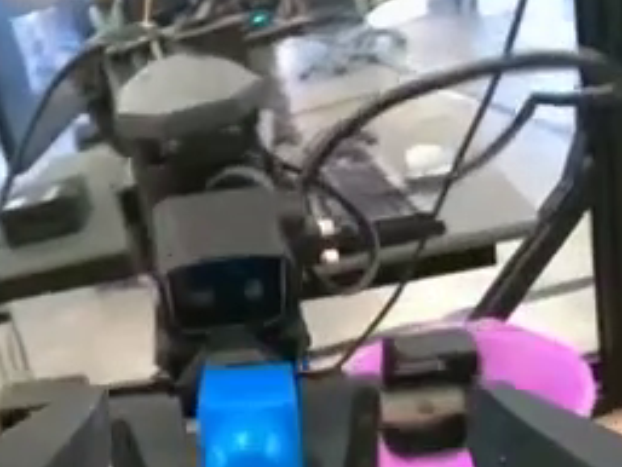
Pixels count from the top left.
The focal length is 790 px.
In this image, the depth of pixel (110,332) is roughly 123 inches.
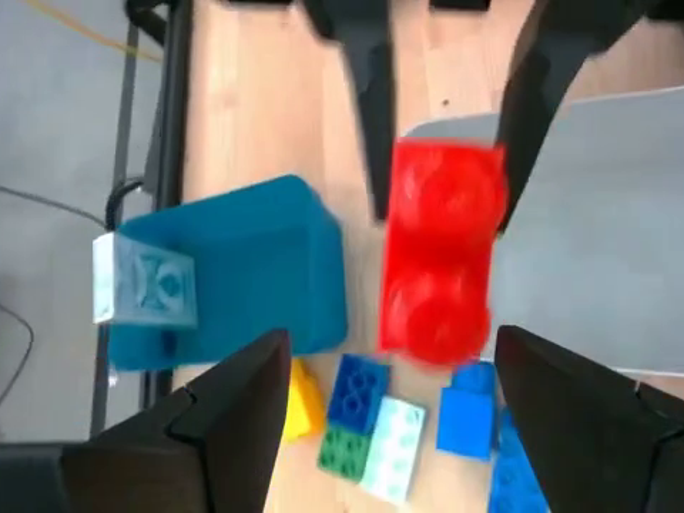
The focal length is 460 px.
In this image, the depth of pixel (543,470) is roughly 3 inches.
